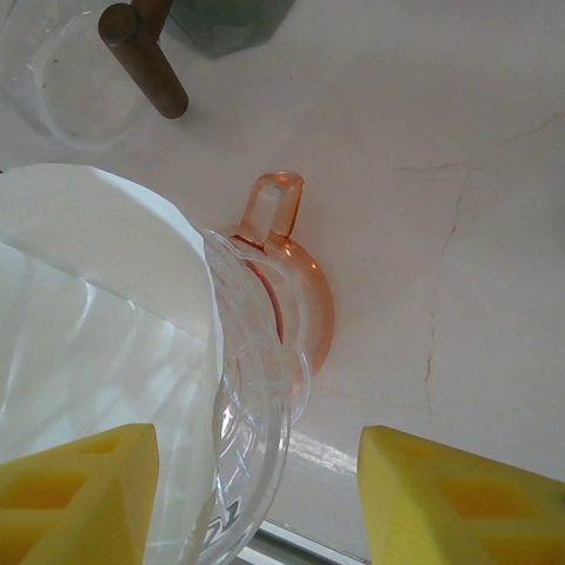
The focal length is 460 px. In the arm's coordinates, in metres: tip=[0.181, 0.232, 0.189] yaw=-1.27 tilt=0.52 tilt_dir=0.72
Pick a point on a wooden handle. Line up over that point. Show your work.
Wooden handle: pixel (143, 53)
Going straight down, the gripper lands at: (325, 345)
Error right in the picture ~ -0.075 m
Error up in the picture ~ 0.136 m
Picture right, in the arm's axes = (cos(yaw), sin(yaw)) = (cos(-1.27), sin(-1.27)) = (0.296, -0.955)
Picture up, in the arm's axes = (-sin(yaw), cos(yaw)) = (0.955, 0.296)
Move = error right * picture right + error up * picture up = -0.075 * (0.296, -0.955) + 0.136 * (0.955, 0.296) = (0.108, 0.112) m
New position = tip + move = (0.181, 0.232) + (0.108, 0.112) = (0.289, 0.344) m
Distance to move = sqrt(0.108**2 + 0.112**2) = 0.156 m
Lined up to begin with (within 0.02 m)? 0.156 >= 0.02, so no
